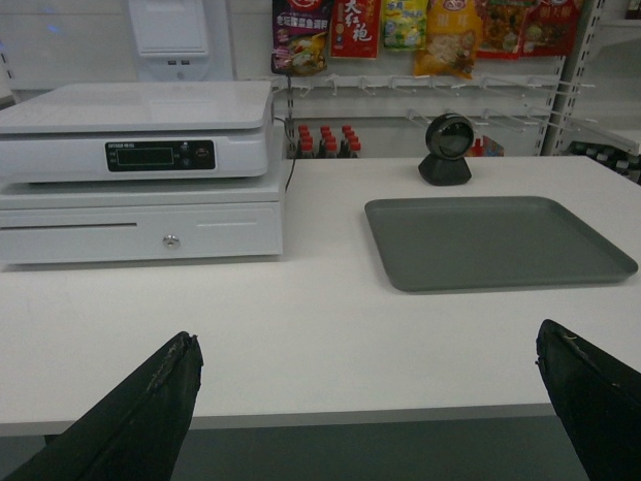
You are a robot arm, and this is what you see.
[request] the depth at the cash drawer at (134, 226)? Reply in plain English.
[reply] The camera sees the cash drawer at (134, 226) at a depth of 549 mm.
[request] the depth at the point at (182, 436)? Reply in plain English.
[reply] The camera sees the point at (182, 436) at a depth of 91 mm.
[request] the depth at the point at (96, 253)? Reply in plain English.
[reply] The camera sees the point at (96, 253) at a depth of 564 mm.
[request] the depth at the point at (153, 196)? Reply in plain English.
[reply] The camera sees the point at (153, 196) at a depth of 531 mm.
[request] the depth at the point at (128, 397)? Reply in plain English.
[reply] The camera sees the point at (128, 397) at a depth of 75 mm.
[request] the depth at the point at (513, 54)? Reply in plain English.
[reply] The camera sees the point at (513, 54) at a depth of 1290 mm.
